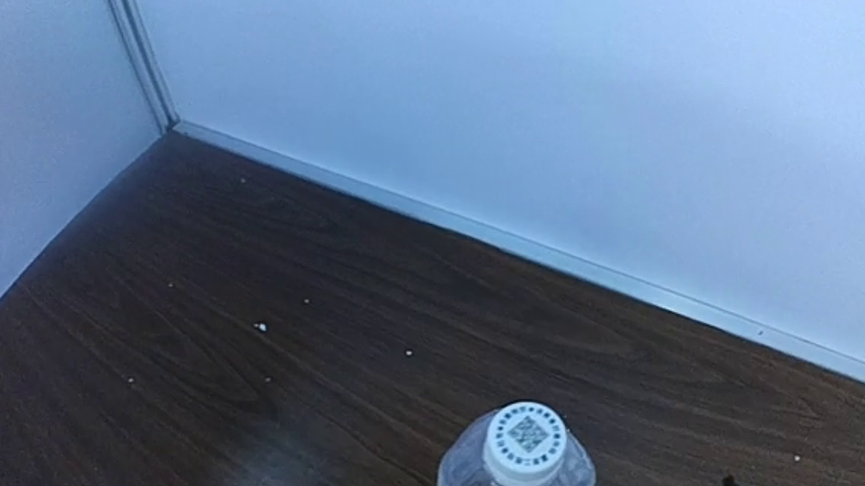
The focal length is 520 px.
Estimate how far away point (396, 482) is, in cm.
34.6
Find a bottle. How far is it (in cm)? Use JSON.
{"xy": [517, 479], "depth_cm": 17.7}
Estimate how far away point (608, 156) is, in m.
0.396
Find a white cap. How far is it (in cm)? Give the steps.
Pixel: (527, 433)
Endpoints: (485, 438), (562, 453)
Apparent span = √((562 − 485)² + (453 − 438)²) = 78 px
Physical span ≈ 2.8 cm
Depth = focal length × physical span ÷ apparent span = 520 × 2.8 ÷ 78 = 18.7 cm
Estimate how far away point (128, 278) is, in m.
0.457
